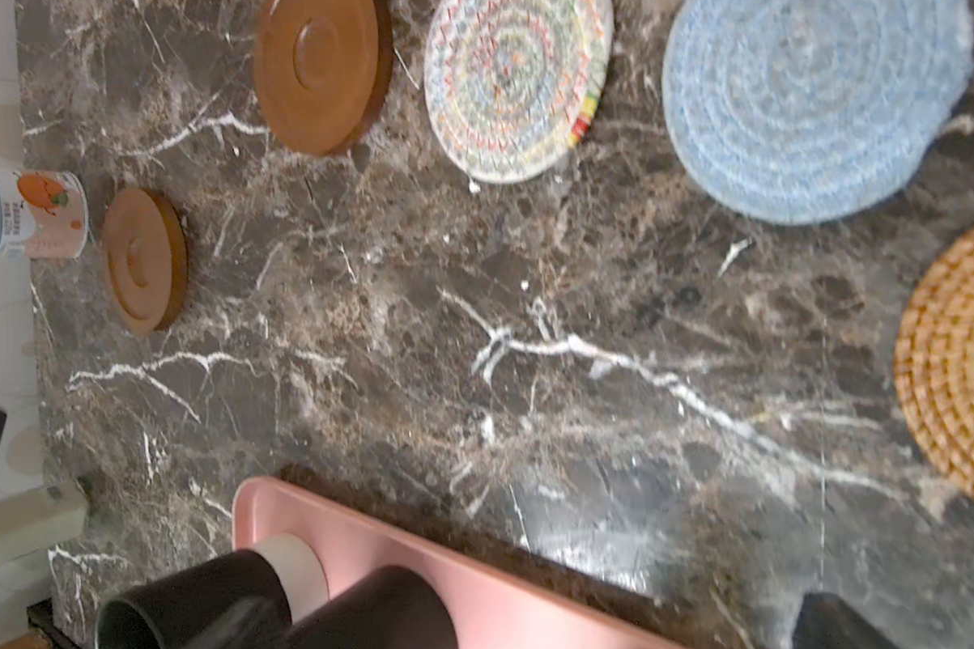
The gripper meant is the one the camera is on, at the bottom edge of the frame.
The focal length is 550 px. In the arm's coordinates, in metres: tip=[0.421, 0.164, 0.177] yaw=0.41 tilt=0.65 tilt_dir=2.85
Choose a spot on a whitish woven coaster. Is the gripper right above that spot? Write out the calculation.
Whitish woven coaster: pixel (520, 35)
Going straight down, the gripper lands at: (722, 417)
Error right in the picture ≈ -0.094 m
Error up in the picture ≈ 0.165 m
Picture right, in the arm's axes = (cos(yaw), sin(yaw)) = (cos(0.41), sin(0.41)) = (0.917, 0.399)
Picture up, in the arm's axes = (-sin(yaw), cos(yaw)) = (-0.399, 0.917)
Move = error right × picture right + error up × picture up = -0.094 × (0.917, 0.399) + 0.165 × (-0.399, 0.917) = (-0.152, 0.114) m
New position = tip + move = (0.421, 0.164) + (-0.152, 0.114) = (0.269, 0.278) m
Length of the move = √((-0.152)² + 0.114²) = 0.190 m
Lined up (within 0.02 m)? 0.190 ≥ 0.02, so no
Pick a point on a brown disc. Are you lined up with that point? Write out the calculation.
Brown disc: pixel (325, 28)
Going straight down, the gripper lands at: (722, 417)
Error right in the picture ≈ -0.225 m
Error up in the picture ≈ 0.194 m
Picture right, in the arm's axes = (cos(yaw), sin(yaw)) = (cos(0.41), sin(0.41)) = (0.917, 0.399)
Picture up, in the arm's axes = (-sin(yaw), cos(yaw)) = (-0.399, 0.917)
Move = error right × picture right + error up × picture up = -0.225 × (0.917, 0.399) + 0.194 × (-0.399, 0.917) = (-0.284, 0.088) m
New position = tip + move = (0.421, 0.164) + (-0.284, 0.088) = (0.137, 0.252) m
Length of the move = √((-0.284)² + 0.088²) = 0.297 m
Lined up (within 0.02 m)? 0.297 ≥ 0.02, so no
